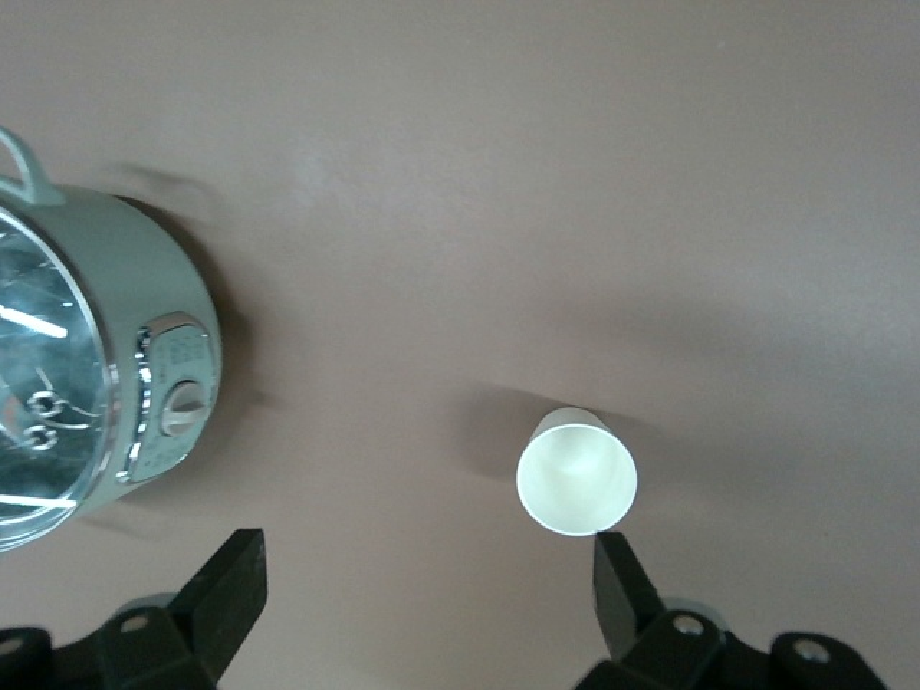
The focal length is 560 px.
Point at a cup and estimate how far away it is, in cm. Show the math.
Pixel: (595, 473)
Opposite edges: (533, 517), (614, 436)
Apparent span = sqrt((614 - 533)^2 + (517 - 436)^2) = 115 px
Physical span: about 8.2 cm
Distance = focal length * physical span / apparent span = 560 * 8.2 / 115 = 39.9 cm
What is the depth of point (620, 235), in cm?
41.0
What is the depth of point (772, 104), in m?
0.382
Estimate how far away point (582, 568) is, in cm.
45.9
